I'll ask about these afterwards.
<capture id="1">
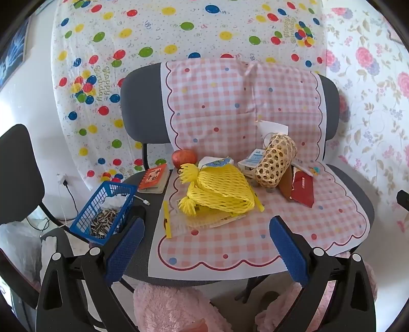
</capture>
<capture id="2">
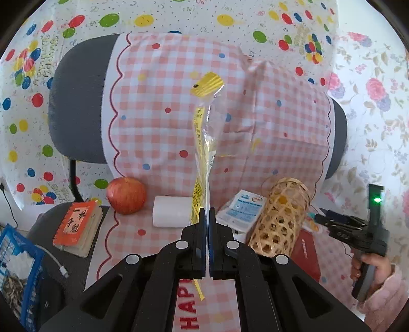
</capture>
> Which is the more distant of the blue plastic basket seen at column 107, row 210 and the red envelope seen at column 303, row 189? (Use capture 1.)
The red envelope
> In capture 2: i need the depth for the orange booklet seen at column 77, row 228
Roughly 0.182 m
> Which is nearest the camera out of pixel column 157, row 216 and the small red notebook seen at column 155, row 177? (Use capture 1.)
Pixel column 157, row 216
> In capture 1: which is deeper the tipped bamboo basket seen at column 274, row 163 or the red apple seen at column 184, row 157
The red apple
